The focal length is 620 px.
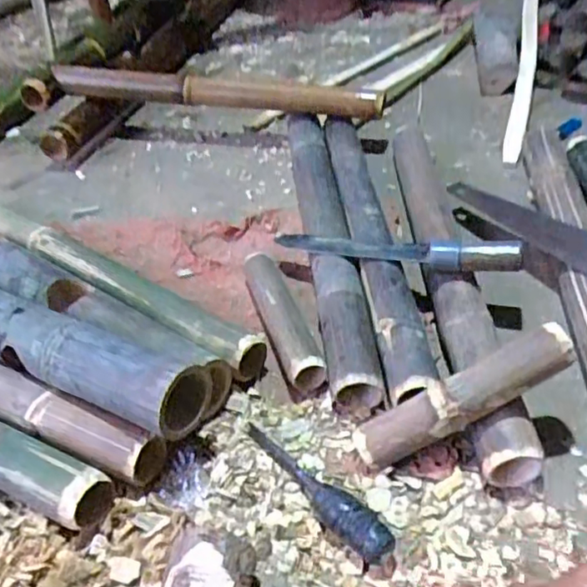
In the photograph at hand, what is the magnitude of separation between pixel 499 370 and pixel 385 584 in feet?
0.720

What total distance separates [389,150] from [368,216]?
24.2 cm

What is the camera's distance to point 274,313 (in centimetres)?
73.9

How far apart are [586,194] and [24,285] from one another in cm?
75.0

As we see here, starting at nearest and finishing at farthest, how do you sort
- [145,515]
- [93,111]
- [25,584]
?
[25,584] < [145,515] < [93,111]

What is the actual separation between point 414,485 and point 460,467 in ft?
0.176

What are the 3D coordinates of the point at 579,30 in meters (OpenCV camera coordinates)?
(0.538, -0.494, 1.159)

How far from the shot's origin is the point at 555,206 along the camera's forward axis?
2.784ft

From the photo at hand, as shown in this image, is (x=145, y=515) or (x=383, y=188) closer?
(x=145, y=515)

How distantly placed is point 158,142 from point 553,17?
30.07 inches

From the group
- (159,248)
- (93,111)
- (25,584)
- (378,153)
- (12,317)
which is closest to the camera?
(25,584)

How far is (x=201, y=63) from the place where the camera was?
145.8 centimetres

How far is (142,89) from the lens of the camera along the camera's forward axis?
45.43 inches

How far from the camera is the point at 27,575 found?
0.544 metres

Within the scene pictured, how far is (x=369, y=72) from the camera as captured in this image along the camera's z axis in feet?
4.190

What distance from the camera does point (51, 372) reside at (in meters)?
0.637

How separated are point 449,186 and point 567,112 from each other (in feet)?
1.095

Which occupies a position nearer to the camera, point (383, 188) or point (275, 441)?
point (275, 441)

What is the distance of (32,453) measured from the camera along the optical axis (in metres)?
0.592

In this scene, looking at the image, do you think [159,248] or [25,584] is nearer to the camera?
[25,584]

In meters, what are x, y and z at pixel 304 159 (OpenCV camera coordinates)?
(0.018, -0.216, 0.997)

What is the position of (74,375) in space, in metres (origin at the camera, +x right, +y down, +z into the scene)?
(-0.217, 0.082, 0.613)

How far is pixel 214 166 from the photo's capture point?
3.680 ft
